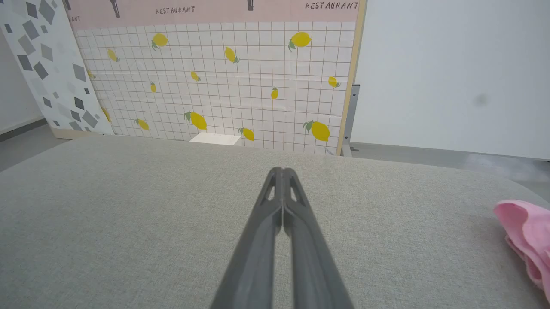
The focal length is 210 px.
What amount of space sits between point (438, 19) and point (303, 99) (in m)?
0.57

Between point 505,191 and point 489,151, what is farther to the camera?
point 489,151

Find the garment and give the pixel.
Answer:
(526, 240)

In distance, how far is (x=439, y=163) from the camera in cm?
102.0

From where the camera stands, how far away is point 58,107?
4.059 feet

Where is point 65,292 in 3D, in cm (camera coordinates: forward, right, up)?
(20.2, -21.3, -14.2)

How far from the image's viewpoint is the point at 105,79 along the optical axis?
105.1 centimetres

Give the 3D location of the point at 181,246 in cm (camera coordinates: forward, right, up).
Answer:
(24.7, -10.9, -10.9)

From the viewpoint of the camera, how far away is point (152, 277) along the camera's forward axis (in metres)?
0.22

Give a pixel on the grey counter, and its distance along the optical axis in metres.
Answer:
(129, 214), 0.289 metres

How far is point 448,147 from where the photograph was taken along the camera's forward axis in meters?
0.98

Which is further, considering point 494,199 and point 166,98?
point 166,98

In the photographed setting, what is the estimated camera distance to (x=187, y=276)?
21.7 cm

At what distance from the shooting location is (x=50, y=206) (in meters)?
0.31

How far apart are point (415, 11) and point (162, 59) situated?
1033 millimetres

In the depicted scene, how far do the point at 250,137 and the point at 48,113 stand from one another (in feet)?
4.46

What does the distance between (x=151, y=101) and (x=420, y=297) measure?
1.21 m

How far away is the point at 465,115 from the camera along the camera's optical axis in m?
0.90

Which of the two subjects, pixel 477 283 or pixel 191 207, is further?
pixel 191 207
